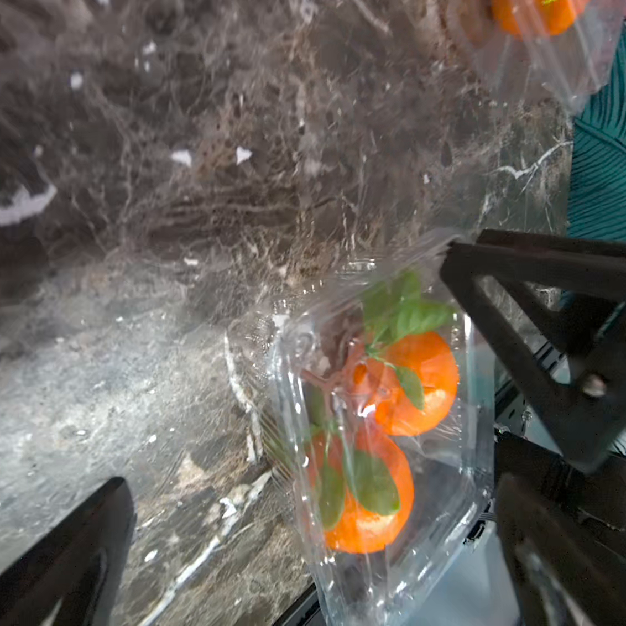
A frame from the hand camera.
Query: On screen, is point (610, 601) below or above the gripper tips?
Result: below
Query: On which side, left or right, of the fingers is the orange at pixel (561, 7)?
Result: right
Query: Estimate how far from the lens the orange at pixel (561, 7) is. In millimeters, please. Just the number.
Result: 231
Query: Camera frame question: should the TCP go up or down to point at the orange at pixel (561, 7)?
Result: up
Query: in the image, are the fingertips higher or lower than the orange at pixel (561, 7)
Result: lower
